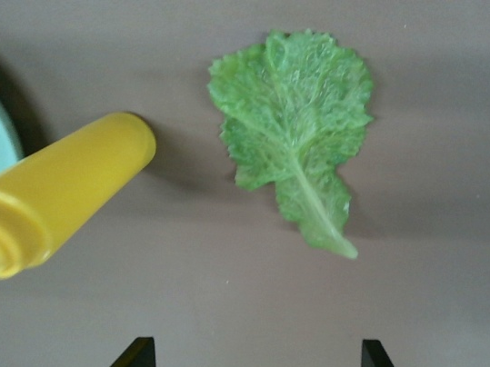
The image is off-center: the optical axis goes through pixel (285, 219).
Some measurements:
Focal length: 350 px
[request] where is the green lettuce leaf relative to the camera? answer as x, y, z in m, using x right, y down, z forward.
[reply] (0.005, -0.087, 0.243)
